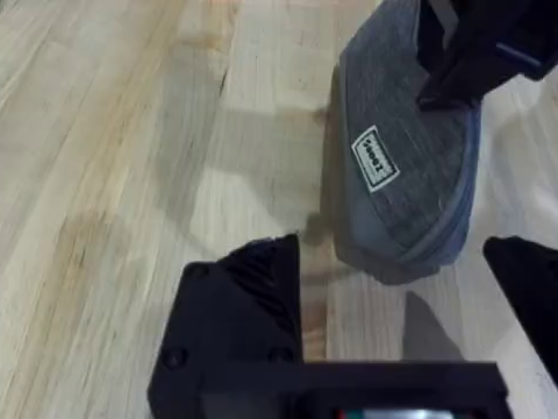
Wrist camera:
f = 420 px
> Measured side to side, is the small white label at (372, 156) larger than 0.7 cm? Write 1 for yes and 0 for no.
1
